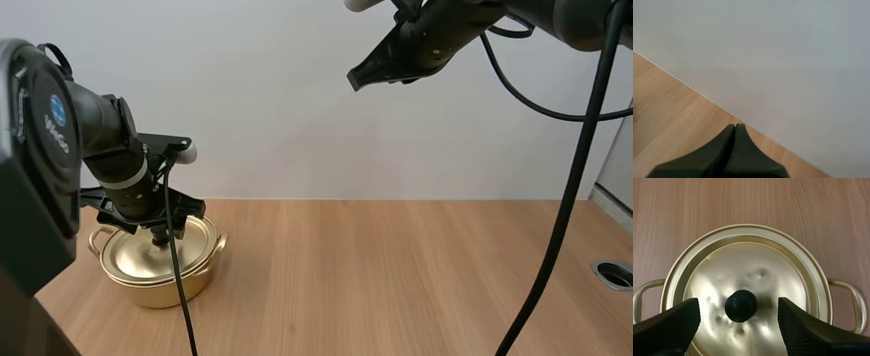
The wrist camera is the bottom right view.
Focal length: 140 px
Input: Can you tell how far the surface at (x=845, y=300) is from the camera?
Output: 20.6 cm
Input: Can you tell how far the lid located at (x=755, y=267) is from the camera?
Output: 15.6 cm
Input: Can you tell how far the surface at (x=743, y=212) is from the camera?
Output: 24.1 cm
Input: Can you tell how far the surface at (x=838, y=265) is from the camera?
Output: 21.4 cm
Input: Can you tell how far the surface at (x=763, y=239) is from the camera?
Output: 15.8 cm
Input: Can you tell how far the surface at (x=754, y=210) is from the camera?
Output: 24.0 cm
